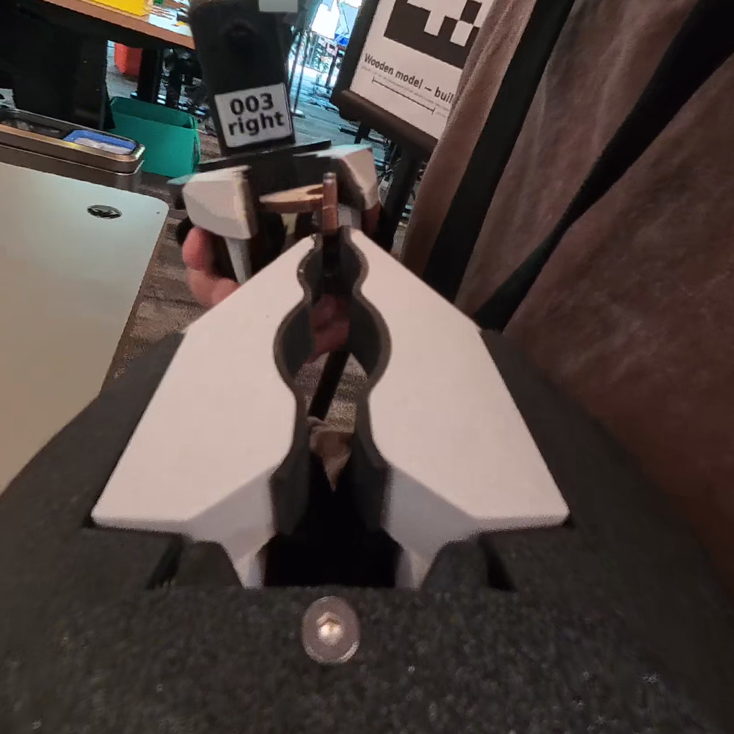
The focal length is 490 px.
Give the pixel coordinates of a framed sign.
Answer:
(418, 73)

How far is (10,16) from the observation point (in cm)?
130.8

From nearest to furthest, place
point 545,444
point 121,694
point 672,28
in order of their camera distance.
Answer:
point 121,694 → point 545,444 → point 672,28

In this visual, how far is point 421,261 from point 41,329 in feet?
0.937

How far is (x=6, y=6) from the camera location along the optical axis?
1.291m

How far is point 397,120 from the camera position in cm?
49.9

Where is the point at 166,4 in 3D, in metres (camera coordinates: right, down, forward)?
(-0.910, -1.646, 1.942)

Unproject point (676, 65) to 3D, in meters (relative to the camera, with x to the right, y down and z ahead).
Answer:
(0.090, -0.088, 0.135)

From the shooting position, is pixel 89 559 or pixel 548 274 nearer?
pixel 89 559

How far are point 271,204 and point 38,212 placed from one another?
451mm

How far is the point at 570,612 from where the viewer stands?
0.061m

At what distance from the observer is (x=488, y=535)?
0.223ft

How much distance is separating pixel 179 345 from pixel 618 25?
183 millimetres

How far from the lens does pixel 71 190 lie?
52.5 cm

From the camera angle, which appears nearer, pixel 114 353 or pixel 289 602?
pixel 289 602

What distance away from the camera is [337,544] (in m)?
0.236

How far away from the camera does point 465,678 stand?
2.06 inches

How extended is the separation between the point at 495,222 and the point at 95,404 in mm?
182
